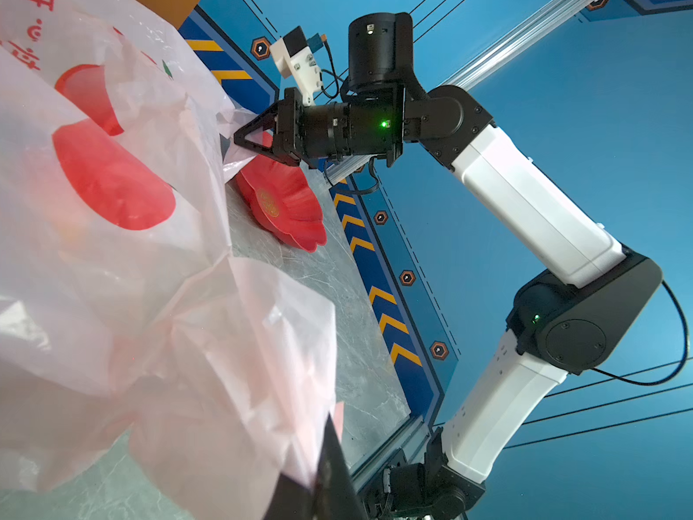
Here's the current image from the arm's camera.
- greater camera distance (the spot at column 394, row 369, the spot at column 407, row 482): the spot at column 394, row 369
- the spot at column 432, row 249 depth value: 862 millimeters
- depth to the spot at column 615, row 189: 705 millimeters
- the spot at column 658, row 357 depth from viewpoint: 632 millimeters
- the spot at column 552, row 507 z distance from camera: 663 millimeters
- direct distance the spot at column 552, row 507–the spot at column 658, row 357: 347 millimeters
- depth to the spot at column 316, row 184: 870 millimeters
